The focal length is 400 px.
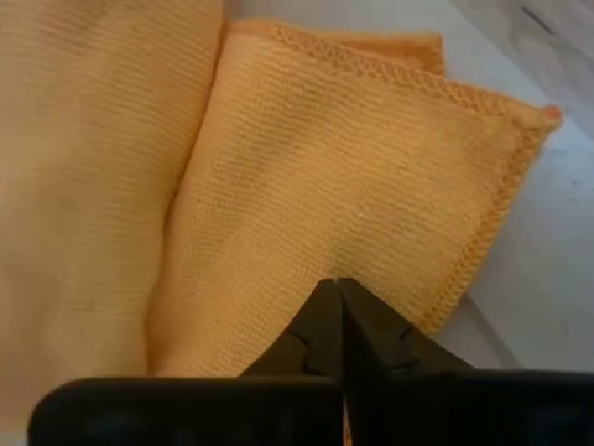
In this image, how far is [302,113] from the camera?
11.3 centimetres

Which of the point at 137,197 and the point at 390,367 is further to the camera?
the point at 137,197

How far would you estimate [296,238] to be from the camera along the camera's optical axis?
11.2cm

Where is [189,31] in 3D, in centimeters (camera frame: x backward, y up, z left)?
(-11.6, 5.6, 3.1)

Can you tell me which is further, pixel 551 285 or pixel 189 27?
pixel 189 27

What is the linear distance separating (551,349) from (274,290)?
0.069 metres

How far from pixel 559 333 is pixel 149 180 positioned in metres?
0.114

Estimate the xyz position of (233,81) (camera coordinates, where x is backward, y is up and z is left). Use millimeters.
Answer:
(-118, 42, 19)

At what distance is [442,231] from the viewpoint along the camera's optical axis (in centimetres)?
10.0

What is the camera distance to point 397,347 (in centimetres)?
6.7

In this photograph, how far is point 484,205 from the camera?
0.097 m

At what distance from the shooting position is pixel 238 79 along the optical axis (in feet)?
0.383

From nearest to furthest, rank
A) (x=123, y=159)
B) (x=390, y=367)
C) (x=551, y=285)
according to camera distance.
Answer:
(x=390, y=367), (x=551, y=285), (x=123, y=159)

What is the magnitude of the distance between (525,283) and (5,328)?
0.139 m

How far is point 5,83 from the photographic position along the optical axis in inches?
4.27

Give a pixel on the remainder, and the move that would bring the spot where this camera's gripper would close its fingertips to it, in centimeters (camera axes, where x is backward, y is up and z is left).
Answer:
(317, 186), offset (-0.2, 2.9, 0.3)

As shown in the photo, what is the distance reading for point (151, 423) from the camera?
3.6cm

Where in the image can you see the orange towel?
(328,248)

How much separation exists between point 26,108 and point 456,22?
0.118 metres
